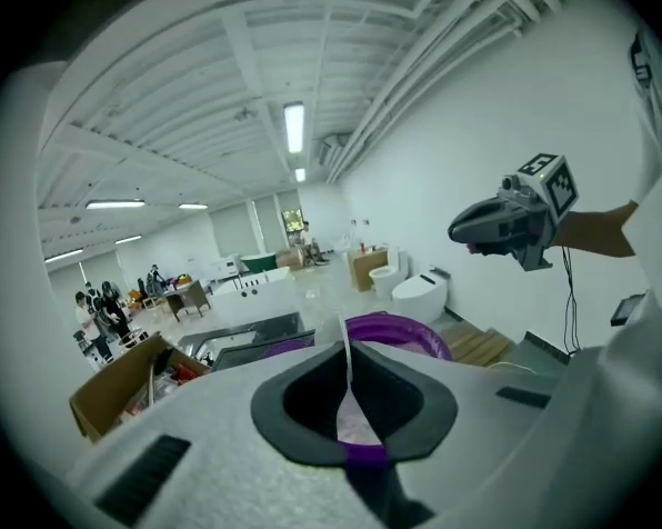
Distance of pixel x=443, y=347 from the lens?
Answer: 6.0in.
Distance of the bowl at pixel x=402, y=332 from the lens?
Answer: 7.9in.
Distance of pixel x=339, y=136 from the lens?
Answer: 99.6in.
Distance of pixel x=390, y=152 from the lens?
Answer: 85.1in.
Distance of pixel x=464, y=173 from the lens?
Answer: 44.7in.
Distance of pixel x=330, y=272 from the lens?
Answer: 165.1in.
